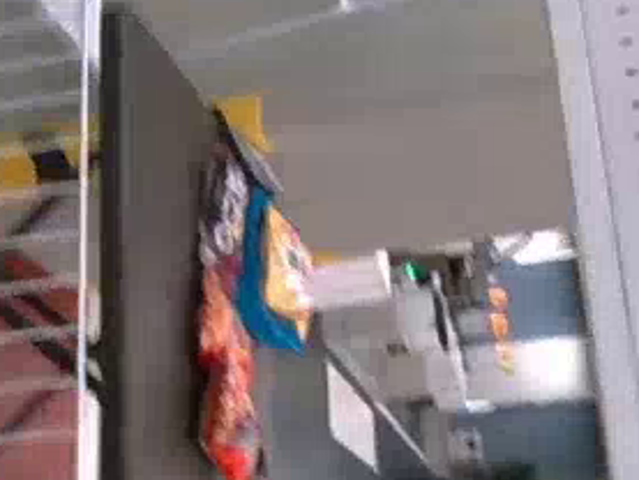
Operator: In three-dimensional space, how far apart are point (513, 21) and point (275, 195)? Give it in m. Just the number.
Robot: 0.54
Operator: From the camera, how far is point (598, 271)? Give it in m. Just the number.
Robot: 0.37
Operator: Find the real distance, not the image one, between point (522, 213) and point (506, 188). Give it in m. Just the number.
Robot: 0.15
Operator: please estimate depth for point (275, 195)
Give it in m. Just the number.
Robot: 1.78
